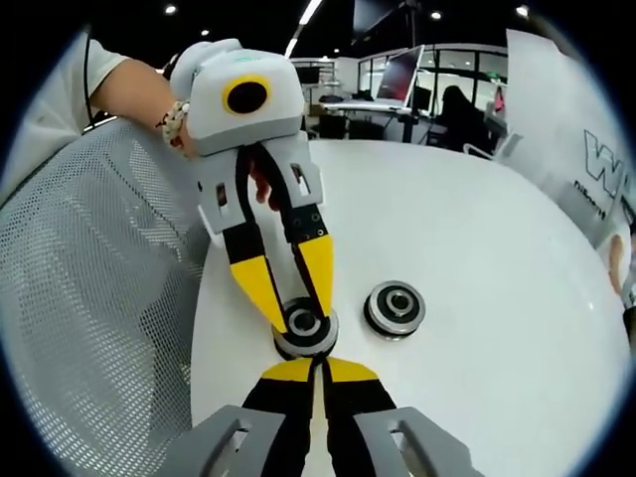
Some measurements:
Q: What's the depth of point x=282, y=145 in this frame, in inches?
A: approximately 5.2 inches
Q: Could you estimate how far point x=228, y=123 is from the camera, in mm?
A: approximately 99 millimetres
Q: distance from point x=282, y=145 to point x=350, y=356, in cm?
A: approximately 15.1 centimetres
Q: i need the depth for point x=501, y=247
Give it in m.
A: approximately 0.211 metres
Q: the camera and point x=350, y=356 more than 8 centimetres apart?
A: yes
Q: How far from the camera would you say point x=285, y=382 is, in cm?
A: approximately 7.4 centimetres
